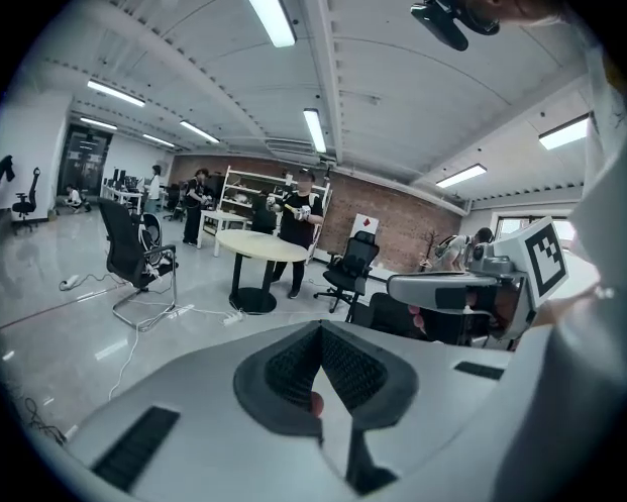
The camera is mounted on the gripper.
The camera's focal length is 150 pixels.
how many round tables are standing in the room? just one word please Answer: one
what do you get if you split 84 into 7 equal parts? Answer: each part would be 12.
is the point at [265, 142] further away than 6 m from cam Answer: No
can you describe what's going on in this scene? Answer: it's a fisheye view of a big open workspace with a shiny floor, long ceiling lights and several people around. some people are standing near tables and shelves at the back, with office chairs and loose cables on the floor. a gripper's dark jaws fill the bottom of the view.
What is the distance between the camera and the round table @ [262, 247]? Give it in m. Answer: 1.36 m
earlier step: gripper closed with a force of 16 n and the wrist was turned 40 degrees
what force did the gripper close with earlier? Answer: 16 n
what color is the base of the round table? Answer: the base of the round table is black.
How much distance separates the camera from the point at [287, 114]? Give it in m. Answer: 2.23 m
